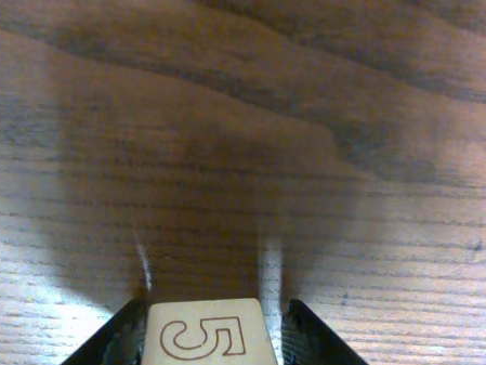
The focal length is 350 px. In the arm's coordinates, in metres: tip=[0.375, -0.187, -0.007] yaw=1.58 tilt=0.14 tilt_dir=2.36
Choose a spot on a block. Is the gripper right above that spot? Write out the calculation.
Block: at (207, 346)
Going straight down, the gripper lands at: (208, 319)
Offset right in the image: about -0.001 m
Offset up in the image: about 0.005 m, after correcting for the viewing angle (in raw pixels, the point is below the landing spot)
Image right, in the arm's axes = (cos(yaw), sin(yaw)) = (cos(1.58), sin(1.58)) = (-0.009, 1.000)
Image up, in the arm's axes = (-sin(yaw), cos(yaw)) = (-1.000, -0.009)
Move = offset right * image right + offset up * image up = -0.001 * (-0.009, 1.000) + 0.005 * (-1.000, -0.009) = (-0.005, -0.001) m
Goal = tip + move = (0.375, -0.187) + (-0.005, -0.001) = (0.370, -0.188) m
Distance to move = sqrt((-0.005)^2 + (-0.001)^2) = 0.005 m
Lined up (within 0.02 m)? 0.005 < 0.02, so yes
